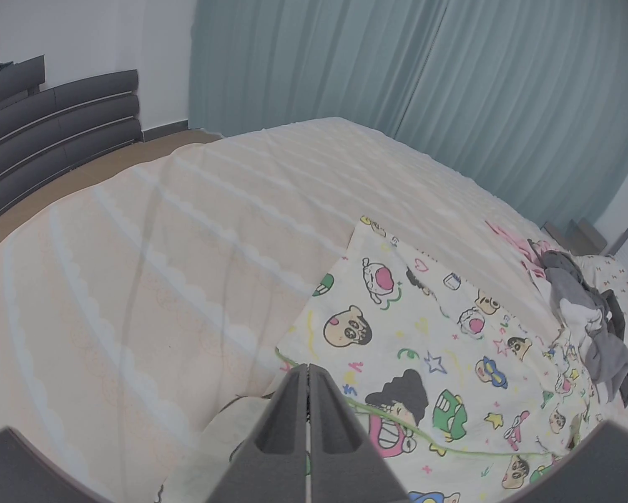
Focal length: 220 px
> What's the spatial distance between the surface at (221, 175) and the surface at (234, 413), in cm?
Best guess: 33.1 centimetres.
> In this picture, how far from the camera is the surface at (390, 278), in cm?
Depth: 23.2 centimetres.
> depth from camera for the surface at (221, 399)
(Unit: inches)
4.7 inches from the camera.
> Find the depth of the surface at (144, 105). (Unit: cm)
113.3 centimetres from the camera.
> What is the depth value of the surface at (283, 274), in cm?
About 21.4 centimetres from the camera.
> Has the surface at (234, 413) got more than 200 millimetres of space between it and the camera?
no
